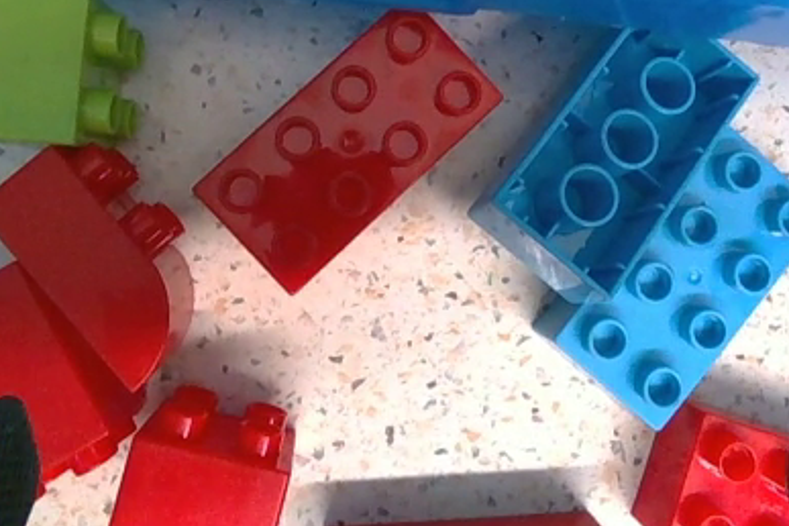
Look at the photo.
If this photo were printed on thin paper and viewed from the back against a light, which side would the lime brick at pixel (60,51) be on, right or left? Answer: right
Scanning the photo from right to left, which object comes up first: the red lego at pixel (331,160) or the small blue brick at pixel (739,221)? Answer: the small blue brick
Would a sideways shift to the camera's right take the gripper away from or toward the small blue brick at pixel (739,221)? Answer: toward
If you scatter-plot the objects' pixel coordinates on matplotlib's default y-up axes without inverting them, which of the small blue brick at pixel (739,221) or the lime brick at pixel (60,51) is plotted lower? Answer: the lime brick
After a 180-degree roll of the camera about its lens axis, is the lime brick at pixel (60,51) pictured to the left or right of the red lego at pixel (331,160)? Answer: right
